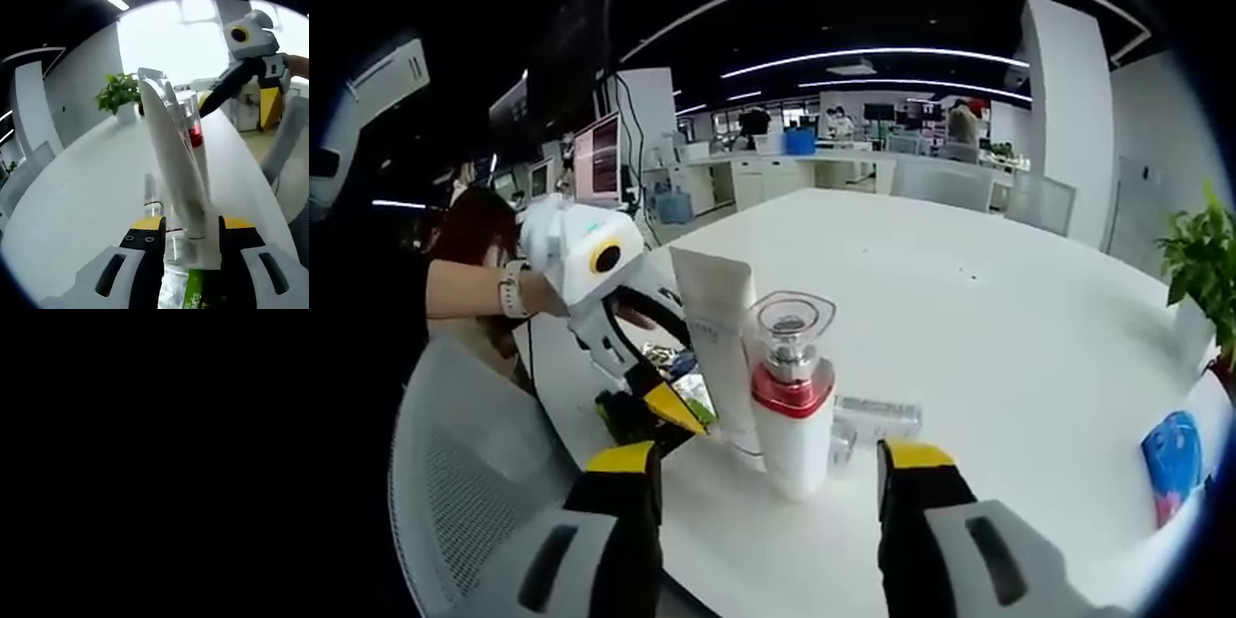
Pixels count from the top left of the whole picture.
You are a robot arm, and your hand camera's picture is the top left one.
Is the upright white tube located at x=173, y=161 or pixel x=135, y=99 the nearer one?
The upright white tube located at x=173, y=161
Is pixel x=191, y=80 less than 400 cm away from where the picture was taken? Reply YES or NO.
YES
What's the 3D distance the upright white tube located at x=173, y=161 to pixel x=248, y=118 (cm)?
219.5 cm
What depth does the camera see pixel x=269, y=195 at (cm)?
15.3 cm
Compute the depth of pixel x=248, y=118 in camera coordinates. Answer in cm.
167.2 cm
Measure how far pixel x=100, y=248 and pixel x=289, y=170 are from each other. Answer in cm.
178.2 cm
Roughly how far is pixel x=273, y=250 from pixel x=191, y=80 in the actual scene (cm)?
226.6 cm
